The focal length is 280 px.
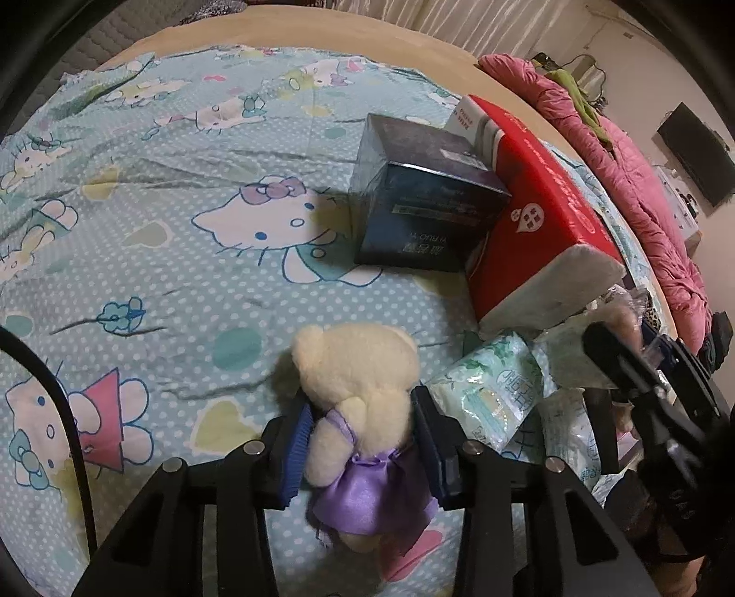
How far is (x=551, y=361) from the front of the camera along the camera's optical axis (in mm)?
133

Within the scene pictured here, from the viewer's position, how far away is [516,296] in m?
0.136

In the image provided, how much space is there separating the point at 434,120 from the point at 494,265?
264mm

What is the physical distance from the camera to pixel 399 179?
0.120 m

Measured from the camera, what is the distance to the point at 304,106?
22.3 cm

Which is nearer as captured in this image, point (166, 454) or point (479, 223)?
point (166, 454)

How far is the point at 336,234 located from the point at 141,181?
0.151 metres

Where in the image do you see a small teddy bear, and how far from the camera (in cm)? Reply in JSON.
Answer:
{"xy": [356, 404], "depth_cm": 10.0}

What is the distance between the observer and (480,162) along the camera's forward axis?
0.467 ft

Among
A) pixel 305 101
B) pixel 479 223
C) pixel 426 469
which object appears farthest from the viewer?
pixel 305 101

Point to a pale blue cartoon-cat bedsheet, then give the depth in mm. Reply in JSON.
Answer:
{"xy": [184, 257], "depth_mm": 124}

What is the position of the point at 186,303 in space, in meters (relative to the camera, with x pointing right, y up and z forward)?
(-0.084, 0.008, 0.114)

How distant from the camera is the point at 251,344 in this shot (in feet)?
0.391

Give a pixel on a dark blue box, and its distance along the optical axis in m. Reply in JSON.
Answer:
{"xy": [427, 207], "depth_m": 0.135}

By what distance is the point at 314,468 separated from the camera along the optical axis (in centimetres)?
9.1

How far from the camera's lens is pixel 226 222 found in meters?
0.143

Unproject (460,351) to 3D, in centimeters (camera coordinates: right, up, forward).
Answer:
(5.6, -1.8, 15.9)

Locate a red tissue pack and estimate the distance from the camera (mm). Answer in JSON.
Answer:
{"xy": [547, 239], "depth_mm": 112}

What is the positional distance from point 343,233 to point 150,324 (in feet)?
0.402

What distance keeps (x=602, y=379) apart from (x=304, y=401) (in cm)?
14.6

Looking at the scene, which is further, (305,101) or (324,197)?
(305,101)
